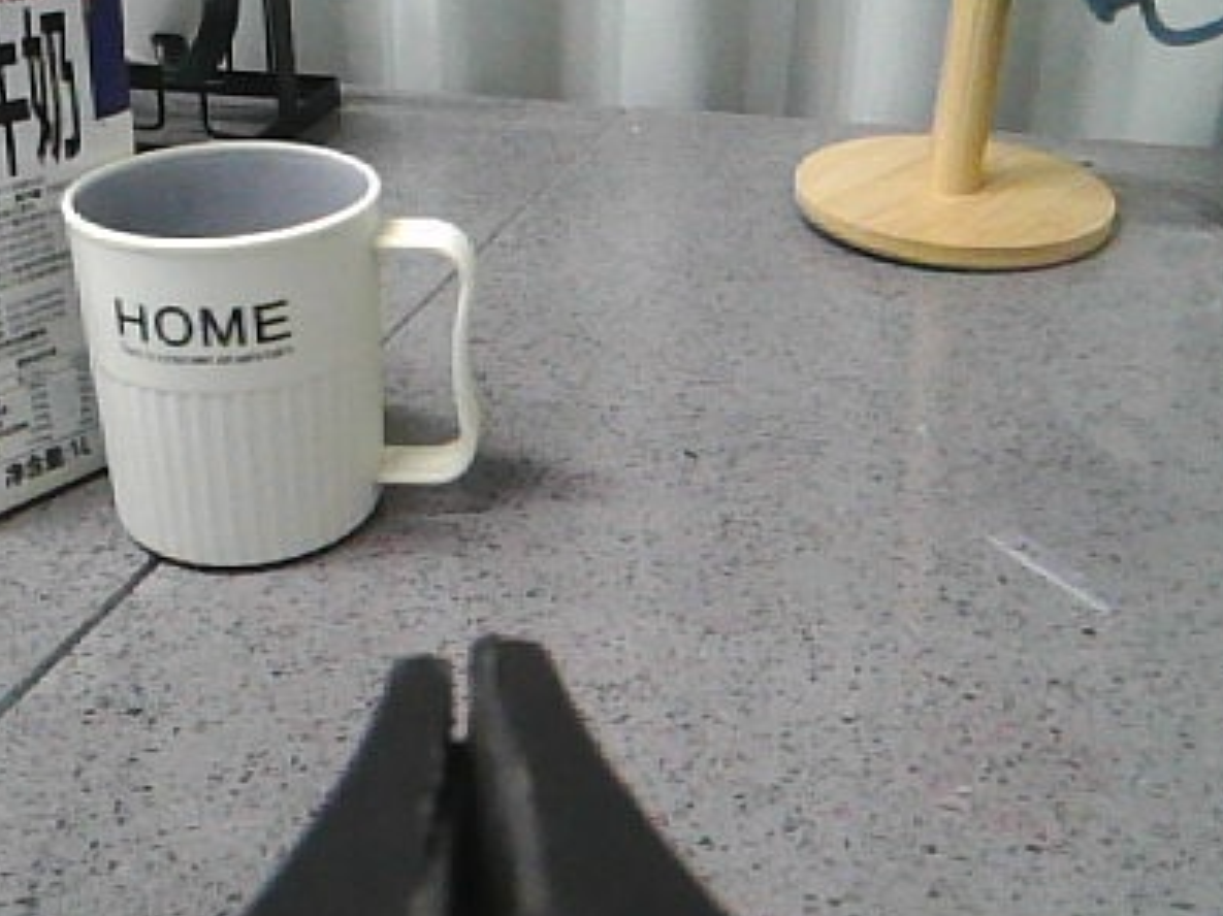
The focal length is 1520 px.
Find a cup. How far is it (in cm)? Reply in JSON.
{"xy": [224, 261], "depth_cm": 36.7}
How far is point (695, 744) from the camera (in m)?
0.342
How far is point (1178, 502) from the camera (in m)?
0.429
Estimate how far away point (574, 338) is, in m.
0.538
